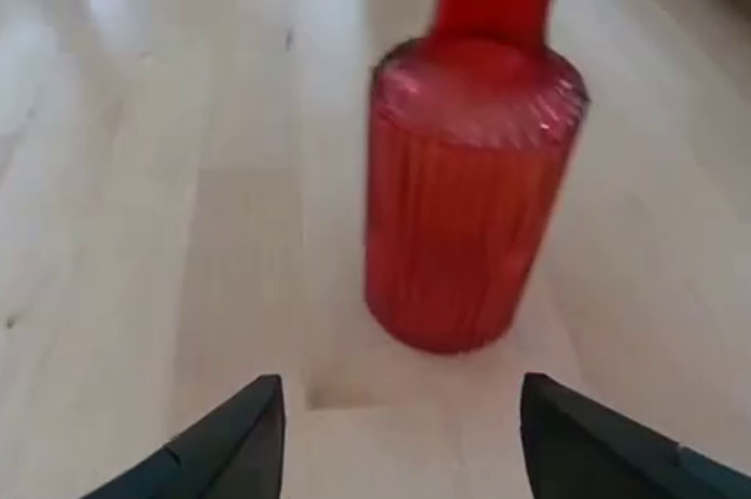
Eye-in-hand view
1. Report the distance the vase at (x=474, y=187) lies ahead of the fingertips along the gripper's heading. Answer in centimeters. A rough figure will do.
Approx. 6 cm.
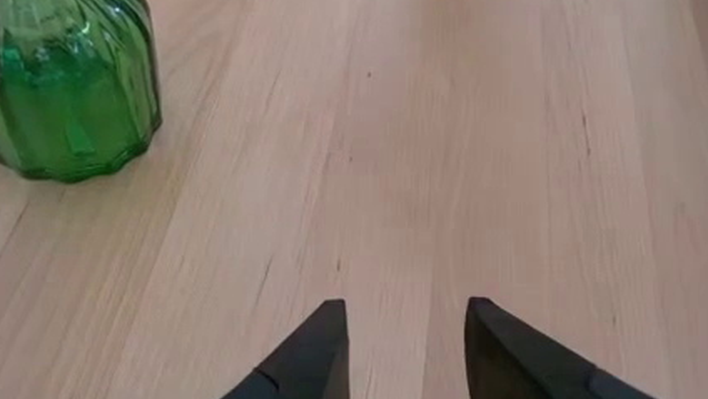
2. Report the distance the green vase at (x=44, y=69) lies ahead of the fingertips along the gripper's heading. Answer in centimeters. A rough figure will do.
Approx. 6 cm.
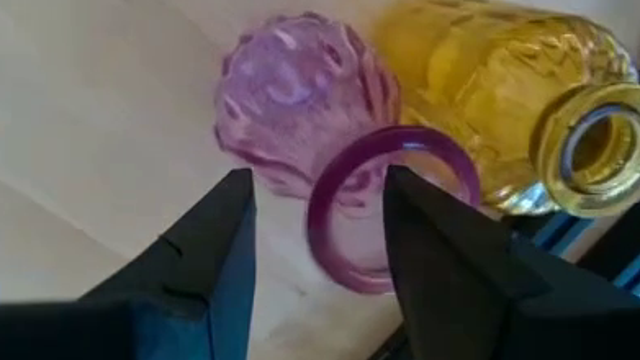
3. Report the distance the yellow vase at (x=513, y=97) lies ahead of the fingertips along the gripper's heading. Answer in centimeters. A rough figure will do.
Approx. 3 cm.
